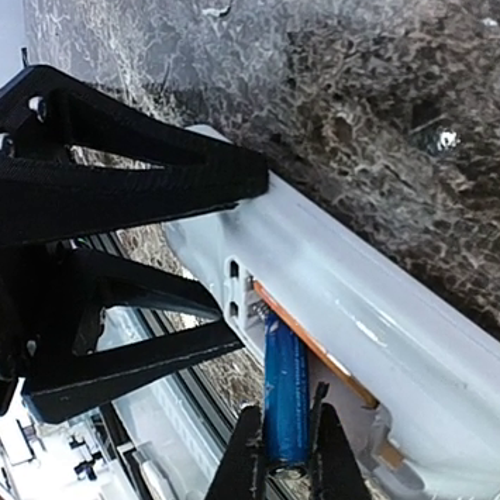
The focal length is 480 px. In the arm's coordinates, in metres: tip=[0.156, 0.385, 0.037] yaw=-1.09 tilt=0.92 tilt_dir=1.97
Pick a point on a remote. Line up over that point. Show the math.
Remote: pixel (411, 320)
Where the gripper would land: (287, 424)
Offset right in the image ≈ 0.014 m
Offset up in the image ≈ 0.030 m
Image right, in the arm's axes = (cos(yaw), sin(yaw)) = (cos(-1.09), sin(-1.09)) = (0.462, -0.887)
Image up, in the arm's axes = (-sin(yaw), cos(yaw)) = (0.887, 0.462)
Move = offset right · image right + offset up · image up = 0.014 · (0.462, -0.887) + 0.030 · (0.887, 0.462) = (0.033, 0.001) m
New position = tip + move = (0.156, 0.385) + (0.033, 0.001) = (0.189, 0.386) m
Length of the move = √(0.033² + 0.001²) = 0.033 m
Lined up before the move (within 0.02 m)? 0.033 ≥ 0.02, so no
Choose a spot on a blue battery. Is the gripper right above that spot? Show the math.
Blue battery: pixel (285, 383)
Where the gripper would land: (287, 424)
Offset right in the image ≈ -0.007 m
Offset up in the image ≈ 0.005 m
Image right, in the arm's axes = (cos(yaw), sin(yaw)) = (cos(-1.09), sin(-1.09)) = (0.462, -0.887)
Image up, in the arm's axes = (-sin(yaw), cos(yaw)) = (0.887, 0.462)
Move = offset right · image right + offset up · image up = -0.007 · (0.462, -0.887) + 0.005 · (0.887, 0.462) = (0.001, 0.009) m
New position = tip + move = (0.156, 0.385) + (0.001, 0.009) = (0.157, 0.394) m
Length of the move = √(0.001² + 0.009²) = 0.009 m
Lined up (within 0.02 m)? 0.009 < 0.02, so yes
